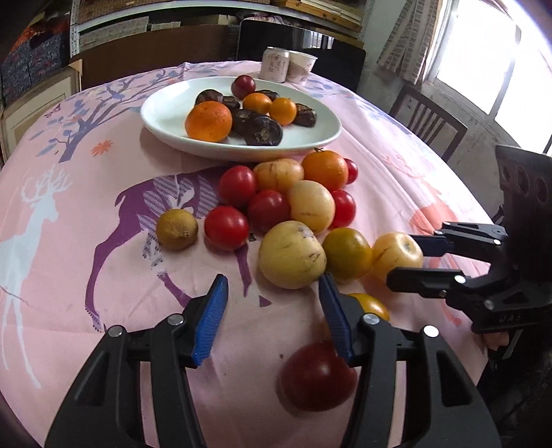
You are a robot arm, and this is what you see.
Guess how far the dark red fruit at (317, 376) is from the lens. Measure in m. 0.076
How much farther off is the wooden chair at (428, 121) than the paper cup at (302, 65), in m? 0.258
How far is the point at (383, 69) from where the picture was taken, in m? 1.095
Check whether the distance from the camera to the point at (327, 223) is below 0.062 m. Nope
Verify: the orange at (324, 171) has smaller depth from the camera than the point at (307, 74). Yep
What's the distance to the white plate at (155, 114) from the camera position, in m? 0.203
